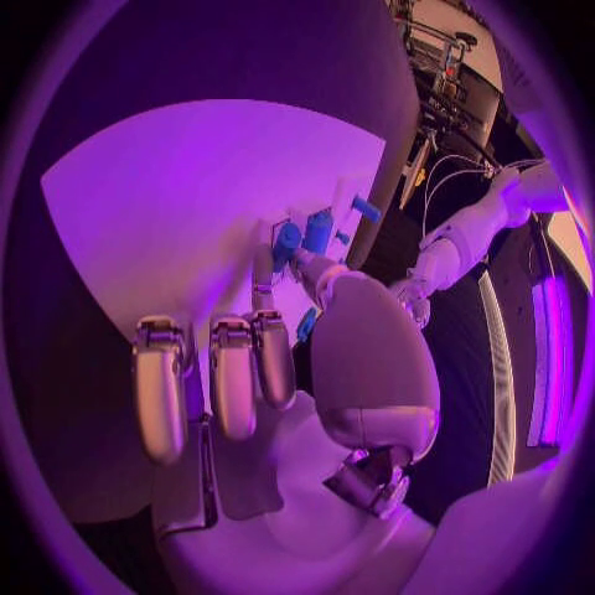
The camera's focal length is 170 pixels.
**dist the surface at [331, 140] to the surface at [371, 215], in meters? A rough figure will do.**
0.12 m

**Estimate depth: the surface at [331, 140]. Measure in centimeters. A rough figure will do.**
13 cm

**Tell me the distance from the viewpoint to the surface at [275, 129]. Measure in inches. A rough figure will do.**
3 in

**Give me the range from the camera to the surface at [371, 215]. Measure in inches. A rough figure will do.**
9 in

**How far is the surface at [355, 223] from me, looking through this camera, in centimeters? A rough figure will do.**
31 cm

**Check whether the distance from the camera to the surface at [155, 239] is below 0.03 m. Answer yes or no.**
No

